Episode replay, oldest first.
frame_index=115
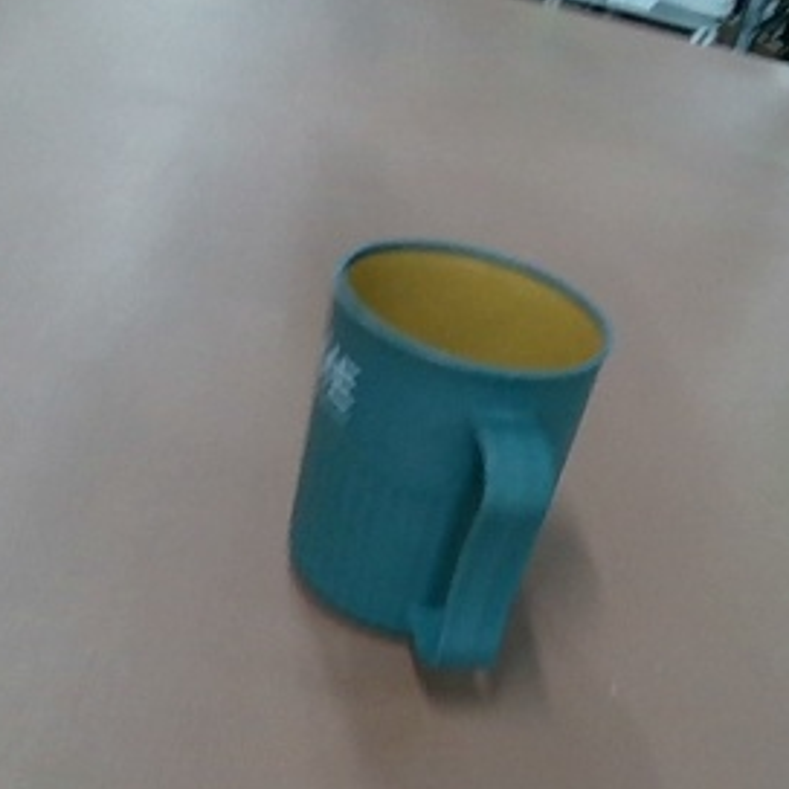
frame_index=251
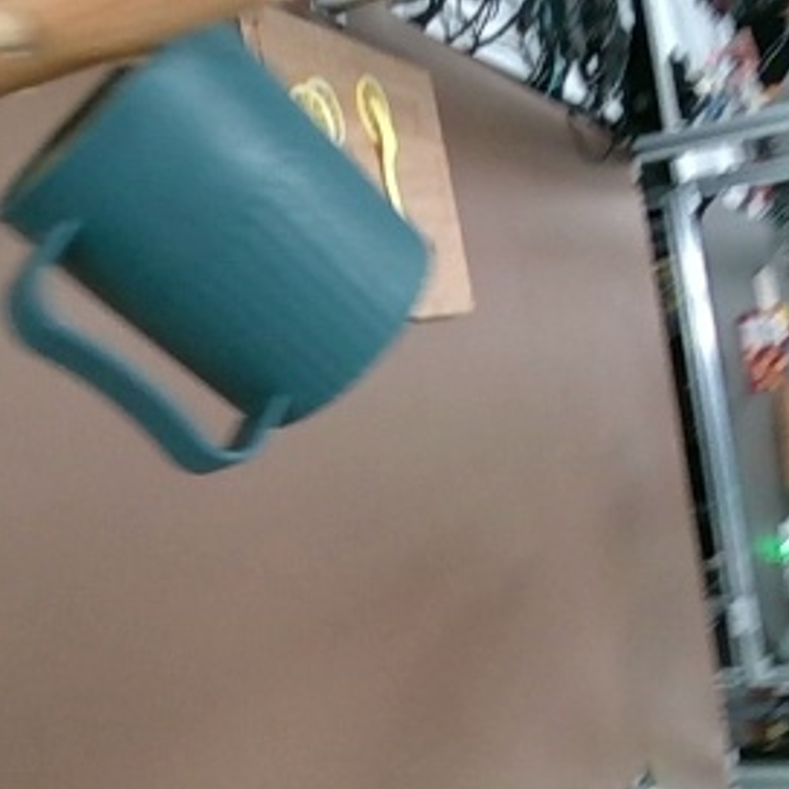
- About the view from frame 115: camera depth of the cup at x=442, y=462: 11.8 inches
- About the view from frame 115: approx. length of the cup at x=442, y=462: 4.6 inches
